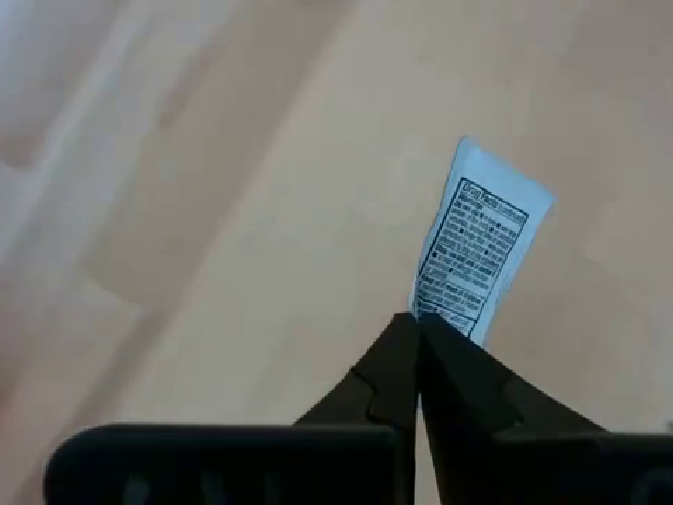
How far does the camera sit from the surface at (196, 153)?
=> About 0.208 m.
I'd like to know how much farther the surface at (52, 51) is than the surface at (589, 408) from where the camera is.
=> About 0.035 m.
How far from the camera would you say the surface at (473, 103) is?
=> About 0.201 m.
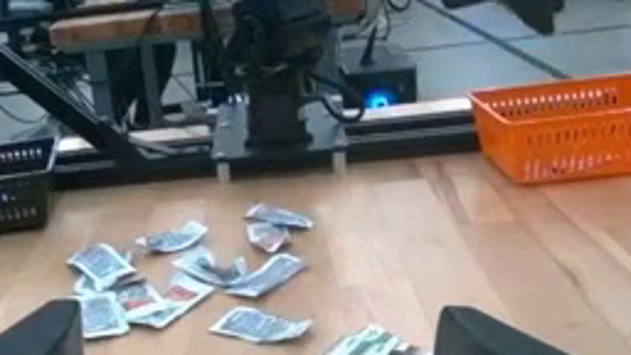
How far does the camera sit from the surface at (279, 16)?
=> About 0.700 m.
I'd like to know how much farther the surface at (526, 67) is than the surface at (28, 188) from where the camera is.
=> About 2.705 m.
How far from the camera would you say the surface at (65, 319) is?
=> About 0.094 m.
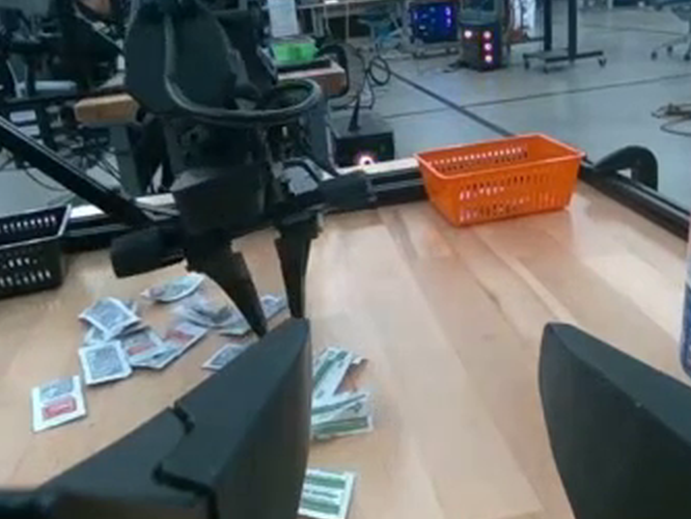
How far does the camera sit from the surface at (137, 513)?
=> About 0.047 m.
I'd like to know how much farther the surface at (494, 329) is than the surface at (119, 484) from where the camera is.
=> About 0.427 m.
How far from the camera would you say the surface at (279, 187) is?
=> About 0.453 m.
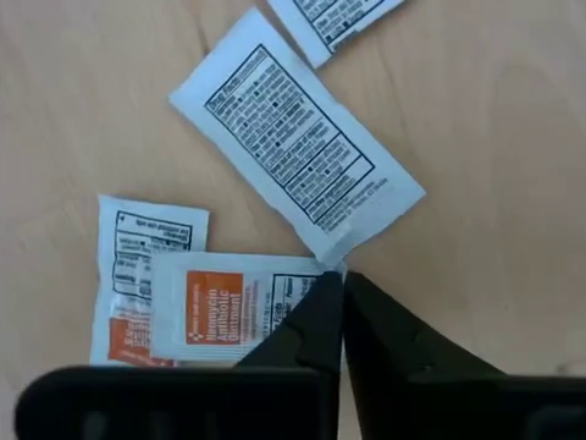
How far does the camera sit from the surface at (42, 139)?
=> About 0.109 m.
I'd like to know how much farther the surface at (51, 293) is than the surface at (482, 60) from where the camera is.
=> About 0.021 m.
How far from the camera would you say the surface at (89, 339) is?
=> About 0.118 m.
